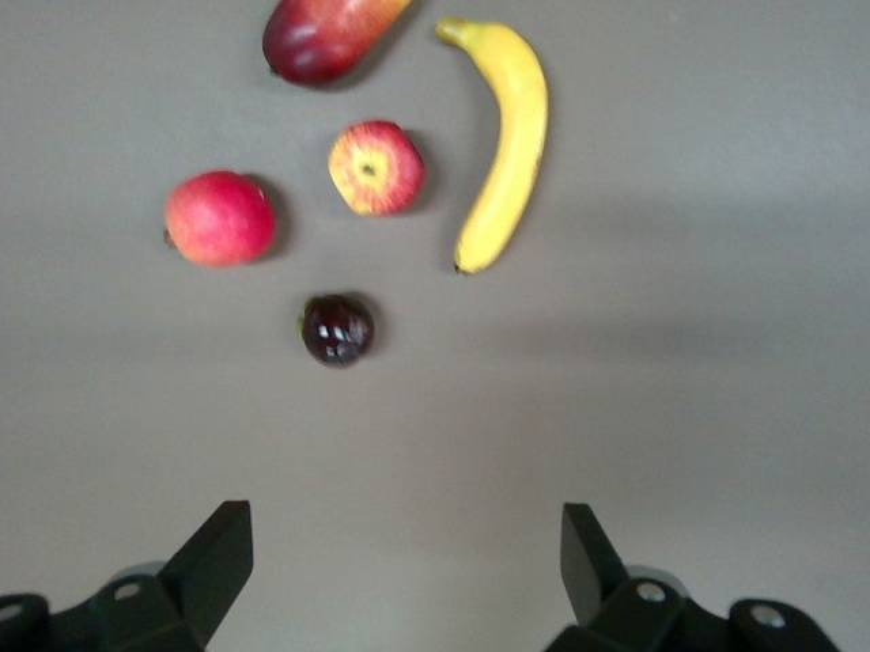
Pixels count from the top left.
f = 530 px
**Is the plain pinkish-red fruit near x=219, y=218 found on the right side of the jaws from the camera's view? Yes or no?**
No

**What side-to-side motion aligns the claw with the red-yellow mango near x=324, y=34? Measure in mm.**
For the red-yellow mango near x=324, y=34: 70 mm left.

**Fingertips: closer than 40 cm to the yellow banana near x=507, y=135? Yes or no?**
Yes

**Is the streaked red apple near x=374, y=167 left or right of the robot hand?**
Looks like left.

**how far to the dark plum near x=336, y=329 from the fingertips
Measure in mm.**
About 274 mm.

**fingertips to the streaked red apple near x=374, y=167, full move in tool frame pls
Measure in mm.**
It's 36 mm left, 160 mm up and 225 mm forward in the gripper's frame.

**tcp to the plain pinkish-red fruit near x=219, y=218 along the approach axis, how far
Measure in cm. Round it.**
It's 23 cm.

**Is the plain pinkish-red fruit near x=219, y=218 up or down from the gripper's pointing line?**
It's up.

